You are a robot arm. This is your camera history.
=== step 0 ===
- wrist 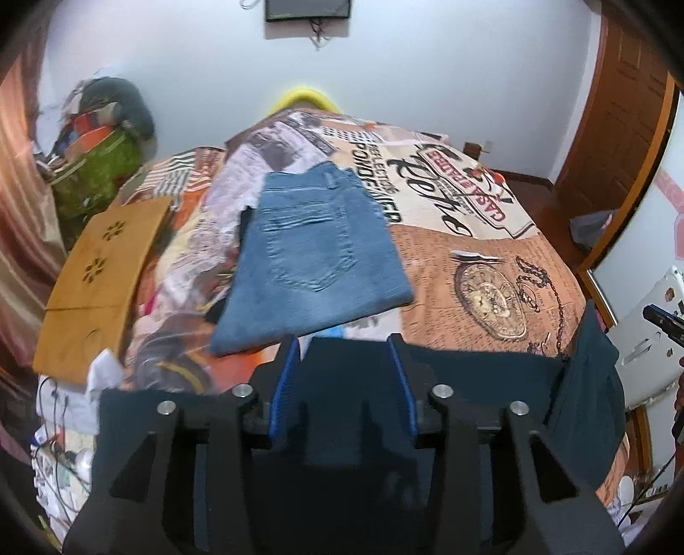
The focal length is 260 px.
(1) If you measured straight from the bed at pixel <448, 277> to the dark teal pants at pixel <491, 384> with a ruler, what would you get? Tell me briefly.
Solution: 15.8 cm or so.
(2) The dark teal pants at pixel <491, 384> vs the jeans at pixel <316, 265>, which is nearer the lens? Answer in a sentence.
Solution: It's the dark teal pants.
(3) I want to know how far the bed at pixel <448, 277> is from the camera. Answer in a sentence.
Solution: Its depth is about 32.6 cm.
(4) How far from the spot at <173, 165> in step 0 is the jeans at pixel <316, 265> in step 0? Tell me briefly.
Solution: Roughly 78.2 cm.
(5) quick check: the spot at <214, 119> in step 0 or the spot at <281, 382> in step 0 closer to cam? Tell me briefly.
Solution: The spot at <281, 382> in step 0, I think.
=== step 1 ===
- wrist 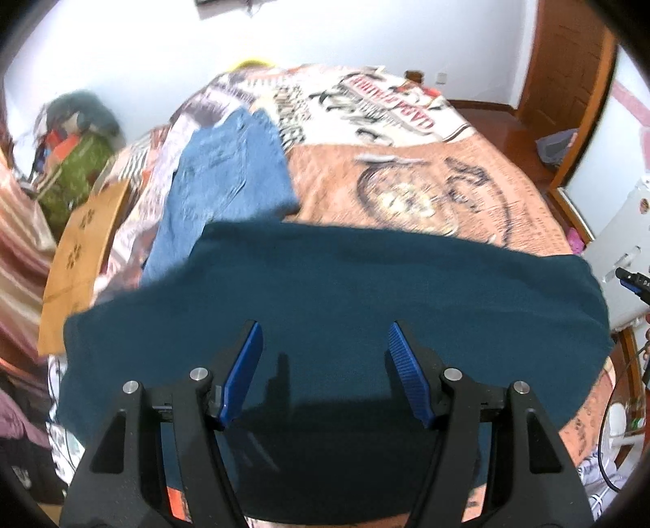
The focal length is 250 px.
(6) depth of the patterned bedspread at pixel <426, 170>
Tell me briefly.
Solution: 32.3 cm, roughly.
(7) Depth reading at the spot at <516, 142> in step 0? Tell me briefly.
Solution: Estimated at 145.2 cm.
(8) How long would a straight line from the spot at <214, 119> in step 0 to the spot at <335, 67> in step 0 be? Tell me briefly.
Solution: Estimated: 70.8 cm.
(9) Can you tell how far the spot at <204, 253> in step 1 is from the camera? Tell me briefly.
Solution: Roughly 21.8 cm from the viewpoint.
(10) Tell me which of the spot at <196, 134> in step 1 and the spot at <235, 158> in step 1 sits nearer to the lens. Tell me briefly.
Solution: Looks like the spot at <235, 158> in step 1.
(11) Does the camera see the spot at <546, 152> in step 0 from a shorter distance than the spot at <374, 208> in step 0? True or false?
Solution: False.
